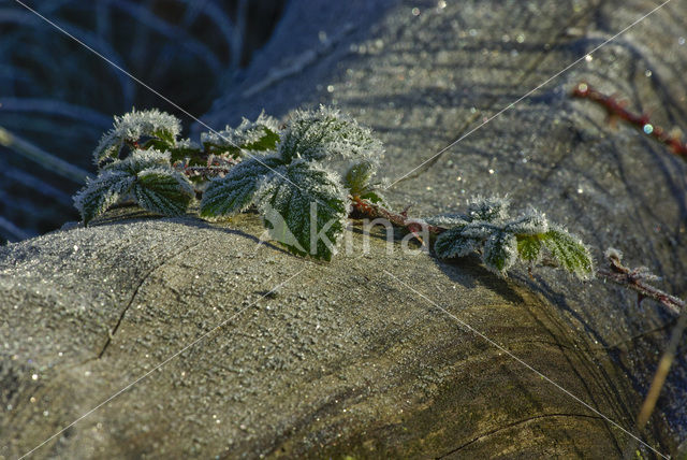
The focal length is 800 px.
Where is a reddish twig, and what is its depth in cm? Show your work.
Position in the image: (631, 118)
Edge pixels: (575, 86), (686, 151)
Apparent size = √((686 - 575)² + (151 - 86)²) = 129 px
Physical size ≈ 6.9 cm
Depth = focal length · physical size / apparent size = 800 · 6.9 / 129 = 42.8 cm
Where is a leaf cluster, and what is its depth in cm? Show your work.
Position in the image: (302, 182)
Edge pixels: (203, 216), (377, 141)
Apparent size = √((377 - 203)² + (216 - 141)²) = 189 px
Physical size ≈ 7.6 cm
Depth = focal length · physical size / apparent size = 800 · 7.6 / 189 = 32.2 cm
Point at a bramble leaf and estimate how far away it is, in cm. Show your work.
Position in the image: (139, 184)
Edge pixels: (74, 196), (188, 181)
Apparent size = √((188 - 74)² + (196 - 181)²) = 115 px
Physical size ≈ 4.8 cm
Depth = focal length · physical size / apparent size = 800 · 4.8 / 115 = 33.4 cm
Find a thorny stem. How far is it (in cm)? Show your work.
Position in the image: (601, 273)
Edge pixels: (353, 205), (685, 305)
Apparent size = √((685 - 353)² + (305 - 205)²) = 347 px
Physical size ≈ 14.7 cm
Depth = focal length · physical size / apparent size = 800 · 14.7 / 347 = 33.9 cm
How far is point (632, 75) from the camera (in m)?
0.459
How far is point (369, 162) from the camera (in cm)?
33.7
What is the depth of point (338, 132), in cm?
32.7
